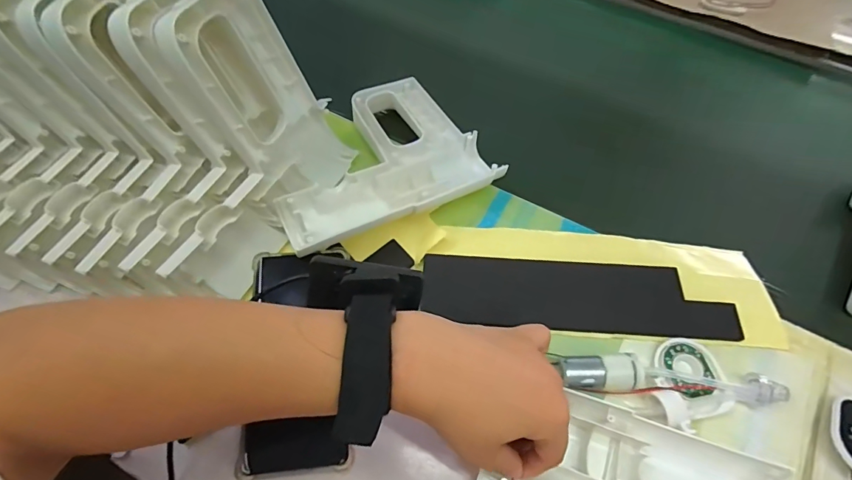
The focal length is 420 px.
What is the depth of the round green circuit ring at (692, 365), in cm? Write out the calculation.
Endpoints: (672, 342), (708, 394)
Actual size ≈ 4.9 cm
Size in pixels = √((708 - 672)² + (394 - 342)²) = 63 px
Depth = focal length × actual size / size in pixels = 420 × 4.9 / 63 = 32.7 cm
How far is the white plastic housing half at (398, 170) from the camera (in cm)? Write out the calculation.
Endpoints: (289, 242), (508, 165)
Actual size ≈ 22.3 cm
Size in pixels = √((508 - 289)² + (242 - 165)²) = 232 px
Depth = focal length × actual size / size in pixels = 420 × 22.3 / 232 = 40.4 cm
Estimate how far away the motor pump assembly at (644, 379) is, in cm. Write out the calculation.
Endpoints: (555, 368), (788, 388)
Actual size ≈ 17.5 cm
Size in pixels = √((788 - 555)² + (388 - 368)²) = 234 px
Depth = focal length × actual size / size in pixels = 420 × 17.5 / 234 = 31.4 cm
